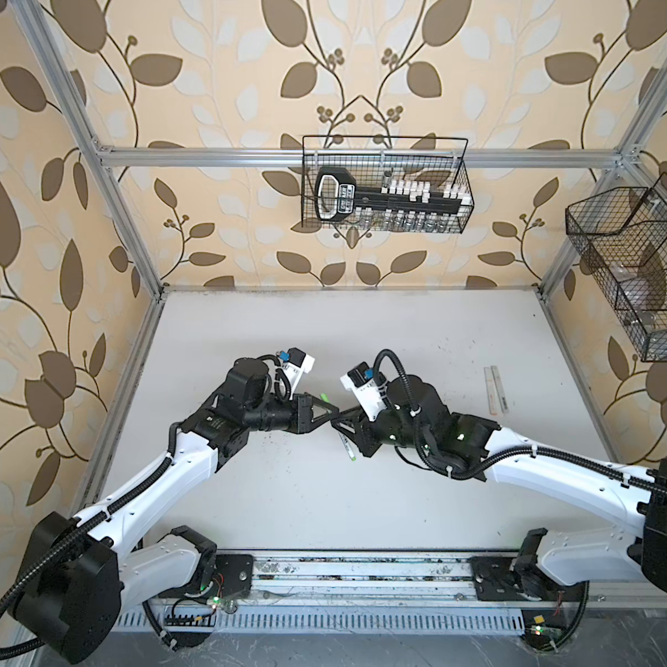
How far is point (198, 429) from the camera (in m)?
0.595
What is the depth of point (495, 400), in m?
0.986
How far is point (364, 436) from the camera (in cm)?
66.5
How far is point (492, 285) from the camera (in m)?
1.265
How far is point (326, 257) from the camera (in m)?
1.202
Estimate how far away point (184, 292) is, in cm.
124.7
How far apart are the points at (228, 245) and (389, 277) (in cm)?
48.7
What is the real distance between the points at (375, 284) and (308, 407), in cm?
65.2
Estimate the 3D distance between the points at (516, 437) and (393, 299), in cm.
72.1
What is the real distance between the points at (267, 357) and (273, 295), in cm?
49.7
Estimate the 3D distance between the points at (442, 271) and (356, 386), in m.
0.679
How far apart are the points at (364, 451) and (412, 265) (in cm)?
69.7
